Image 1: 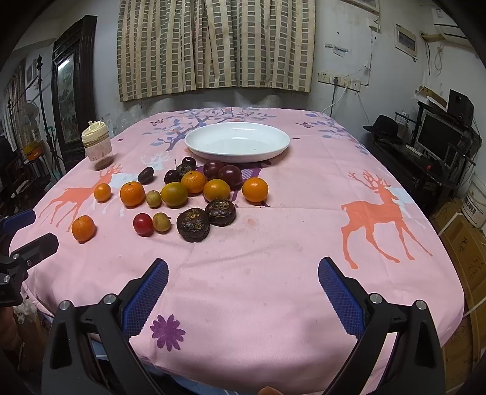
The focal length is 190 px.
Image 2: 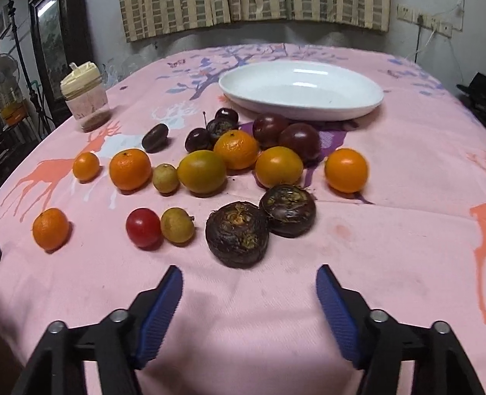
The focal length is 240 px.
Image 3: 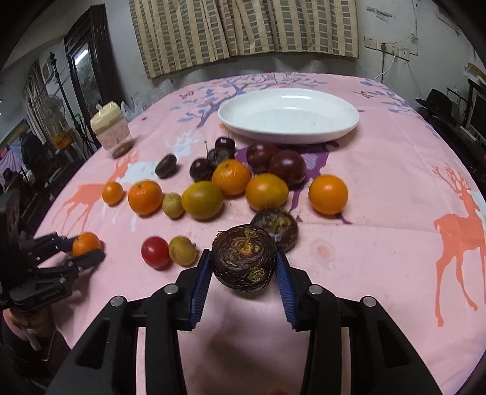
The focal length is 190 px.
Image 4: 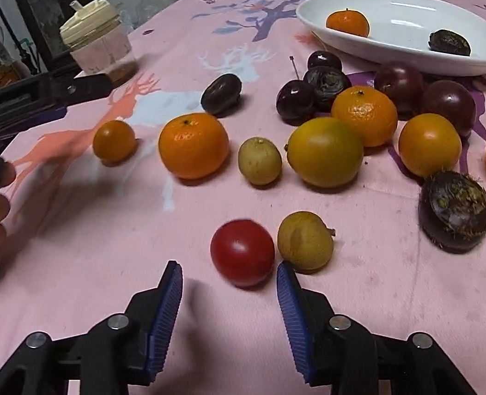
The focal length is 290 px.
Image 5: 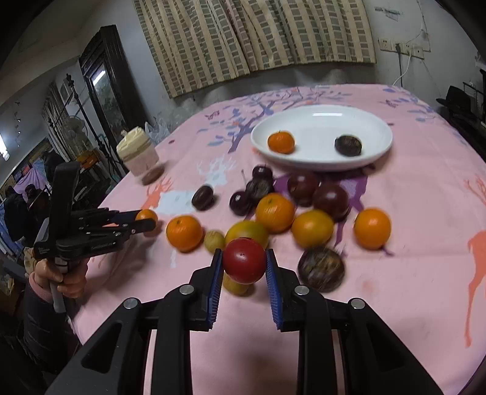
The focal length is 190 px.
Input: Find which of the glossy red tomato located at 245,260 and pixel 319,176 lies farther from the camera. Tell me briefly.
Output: pixel 319,176
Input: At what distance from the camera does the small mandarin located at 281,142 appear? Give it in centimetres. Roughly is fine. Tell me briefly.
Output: Close to 28 centimetres.
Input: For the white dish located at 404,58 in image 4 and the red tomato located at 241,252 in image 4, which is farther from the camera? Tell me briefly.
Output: My answer is the white dish.
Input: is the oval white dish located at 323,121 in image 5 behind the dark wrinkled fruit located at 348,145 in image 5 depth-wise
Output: Yes.
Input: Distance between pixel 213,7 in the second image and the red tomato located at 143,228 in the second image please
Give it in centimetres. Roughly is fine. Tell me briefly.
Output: Roughly 115 centimetres.
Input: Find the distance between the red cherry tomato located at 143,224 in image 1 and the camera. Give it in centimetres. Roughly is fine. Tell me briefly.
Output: Roughly 22 centimetres.
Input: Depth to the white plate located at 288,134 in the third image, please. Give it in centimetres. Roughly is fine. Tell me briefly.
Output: Its depth is about 21 centimetres.
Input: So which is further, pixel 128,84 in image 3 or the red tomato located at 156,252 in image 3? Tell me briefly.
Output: Pixel 128,84 in image 3 is farther.
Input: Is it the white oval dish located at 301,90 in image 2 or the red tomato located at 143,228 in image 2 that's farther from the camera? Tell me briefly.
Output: The farther one is the white oval dish.
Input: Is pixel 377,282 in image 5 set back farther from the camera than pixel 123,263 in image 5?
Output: No.
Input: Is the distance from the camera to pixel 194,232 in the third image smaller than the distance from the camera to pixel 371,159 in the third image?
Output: Yes.
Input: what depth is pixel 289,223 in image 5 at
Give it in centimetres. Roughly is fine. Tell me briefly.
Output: Maybe 19 centimetres.
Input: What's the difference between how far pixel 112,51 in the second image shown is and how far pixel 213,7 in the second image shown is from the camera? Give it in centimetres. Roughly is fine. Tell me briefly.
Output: 38 centimetres behind.
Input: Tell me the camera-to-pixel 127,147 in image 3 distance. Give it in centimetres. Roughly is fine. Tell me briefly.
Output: It's roughly 36 centimetres from the lens.
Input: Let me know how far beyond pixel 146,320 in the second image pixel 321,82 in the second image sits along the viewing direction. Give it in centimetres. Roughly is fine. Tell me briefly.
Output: It's 31 centimetres farther away.
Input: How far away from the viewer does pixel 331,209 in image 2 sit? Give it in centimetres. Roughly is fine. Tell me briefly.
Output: Depth: 18 centimetres.
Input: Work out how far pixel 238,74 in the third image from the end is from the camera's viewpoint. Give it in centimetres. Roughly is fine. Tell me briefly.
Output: 102 centimetres, roughly.
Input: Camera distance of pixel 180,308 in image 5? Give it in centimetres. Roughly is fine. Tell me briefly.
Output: Approximately 6 centimetres.
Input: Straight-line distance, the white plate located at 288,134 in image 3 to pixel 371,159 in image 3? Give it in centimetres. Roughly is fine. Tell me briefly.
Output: Roughly 13 centimetres.
